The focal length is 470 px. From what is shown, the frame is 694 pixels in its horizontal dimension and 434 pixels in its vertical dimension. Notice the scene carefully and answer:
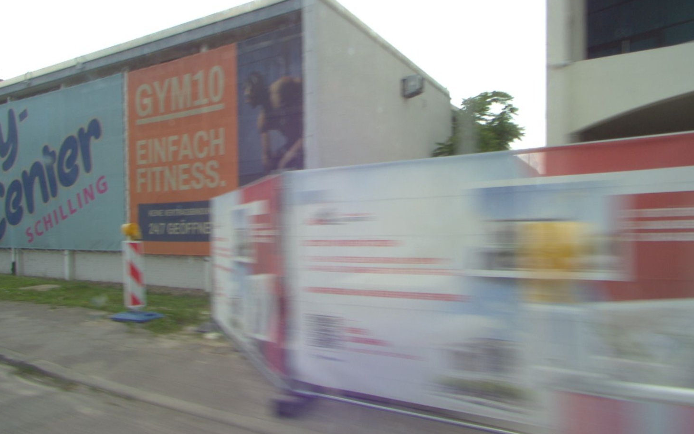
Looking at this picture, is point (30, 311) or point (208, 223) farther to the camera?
point (208, 223)

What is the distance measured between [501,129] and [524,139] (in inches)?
65.3

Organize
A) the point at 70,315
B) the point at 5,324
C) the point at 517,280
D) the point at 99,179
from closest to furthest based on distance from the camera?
the point at 517,280
the point at 5,324
the point at 70,315
the point at 99,179

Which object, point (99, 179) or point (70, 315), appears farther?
point (99, 179)

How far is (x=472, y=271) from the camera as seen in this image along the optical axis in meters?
3.22

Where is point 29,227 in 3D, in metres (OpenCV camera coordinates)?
(-13.10, 0.42, 19.02)

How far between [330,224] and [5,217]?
21.7 meters

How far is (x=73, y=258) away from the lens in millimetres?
17931

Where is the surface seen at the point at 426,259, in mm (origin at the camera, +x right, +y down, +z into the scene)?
(573, 292, 3391)

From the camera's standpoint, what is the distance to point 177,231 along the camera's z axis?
14.9 metres

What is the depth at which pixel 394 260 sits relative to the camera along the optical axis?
3504 millimetres

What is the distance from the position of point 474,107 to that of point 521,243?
2206 millimetres

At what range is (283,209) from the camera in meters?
3.96

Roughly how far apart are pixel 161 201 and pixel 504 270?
1409 centimetres

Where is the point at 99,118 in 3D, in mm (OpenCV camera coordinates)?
(-8973, -3417, 16813)

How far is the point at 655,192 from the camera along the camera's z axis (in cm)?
270

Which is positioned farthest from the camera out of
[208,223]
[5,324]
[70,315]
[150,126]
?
[150,126]

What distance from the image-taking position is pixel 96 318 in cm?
760

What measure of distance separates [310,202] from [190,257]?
40.1 feet

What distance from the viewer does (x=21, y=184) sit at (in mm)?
19255

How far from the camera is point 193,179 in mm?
14522

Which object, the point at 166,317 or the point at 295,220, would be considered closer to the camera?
the point at 295,220

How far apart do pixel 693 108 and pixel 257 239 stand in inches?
467
